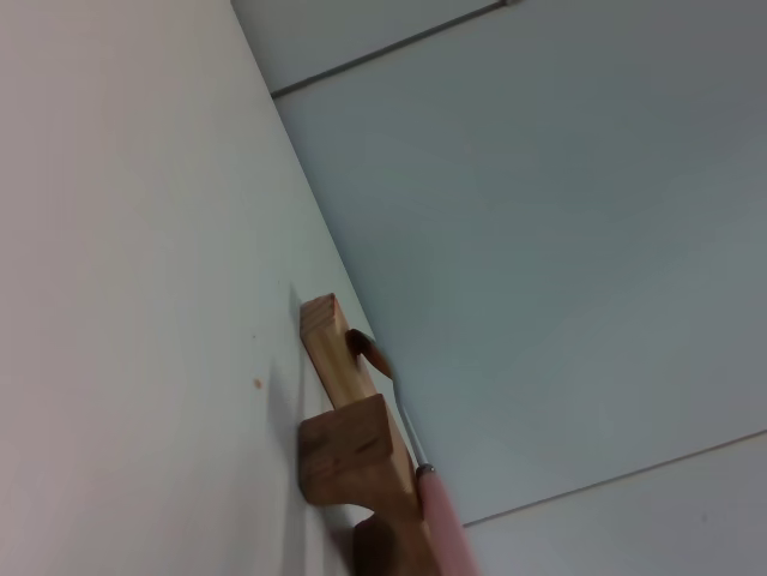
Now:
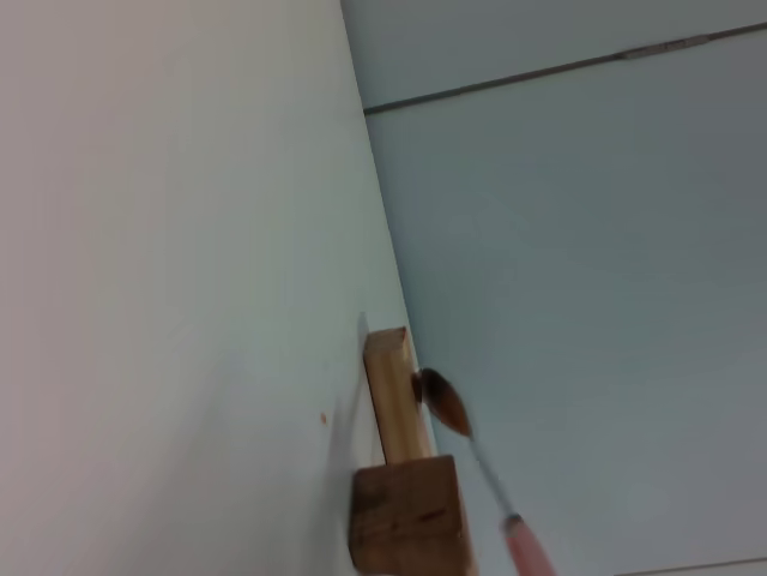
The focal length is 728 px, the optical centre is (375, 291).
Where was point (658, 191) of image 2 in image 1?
[559, 125]
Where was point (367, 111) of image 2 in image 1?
[274, 94]
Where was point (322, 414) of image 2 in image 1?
[256, 379]
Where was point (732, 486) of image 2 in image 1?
[676, 384]
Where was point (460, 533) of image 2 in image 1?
[392, 455]
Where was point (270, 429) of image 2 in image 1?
[200, 394]
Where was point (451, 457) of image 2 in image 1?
[380, 395]
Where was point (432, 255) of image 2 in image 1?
[363, 221]
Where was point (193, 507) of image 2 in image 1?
[132, 458]
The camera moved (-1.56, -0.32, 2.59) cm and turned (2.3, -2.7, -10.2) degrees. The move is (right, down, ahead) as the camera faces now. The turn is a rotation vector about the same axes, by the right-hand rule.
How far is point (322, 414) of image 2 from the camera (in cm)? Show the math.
In image 1: (256, 379)
Lens distortion: small
With the camera's turn undone = (256, 379) rotated by (-2.3, 2.7, 10.2) degrees = (274, 388)
Parallax in x = 274 - 322 = -48 px
Pixels from centre = 274 - 375 = -101 px
Depth = (focal length * move right - pixels from centre * move ahead) / parallax = (728 * (-1.56) - (-101) * 2.59) / (-48) = (-1135.68 - (-261.59)) / (-48) = -874.09 / (-48) = 18.2 cm
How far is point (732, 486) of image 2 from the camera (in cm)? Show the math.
In image 1: (676, 384)
Lens distortion: small
With the camera's turn undone = (676, 384) rotated by (-2.3, 2.7, 10.2) degrees = (695, 472)
Parallax in x = 695 - 732 = -37 px
Pixels from centre = 695 - 375 = 320 px
Depth = (focal length * move right - pixels from centre * move ahead) / parallax = (728 * (-1.56) - 320 * 2.59) / (-37) = (-1135.68 - 828.8) / (-37) = -1964.48 / (-37) = 53.1 cm
